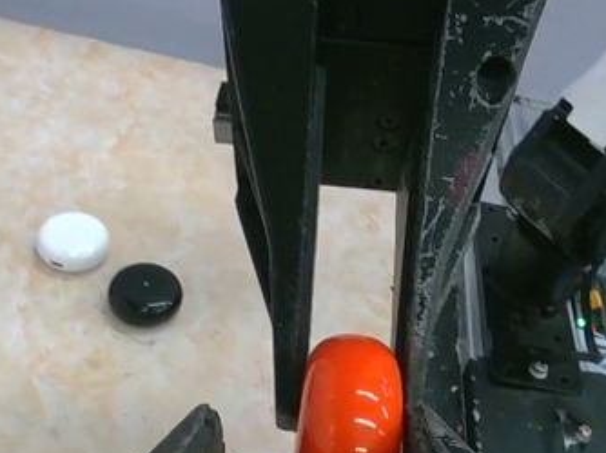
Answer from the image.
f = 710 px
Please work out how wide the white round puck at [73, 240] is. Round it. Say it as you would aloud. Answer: Five centimetres
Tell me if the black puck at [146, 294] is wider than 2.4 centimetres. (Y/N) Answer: Y
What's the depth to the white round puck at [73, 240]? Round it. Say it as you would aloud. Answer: Forty-eight centimetres
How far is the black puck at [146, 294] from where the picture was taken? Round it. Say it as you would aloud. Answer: Forty-six centimetres
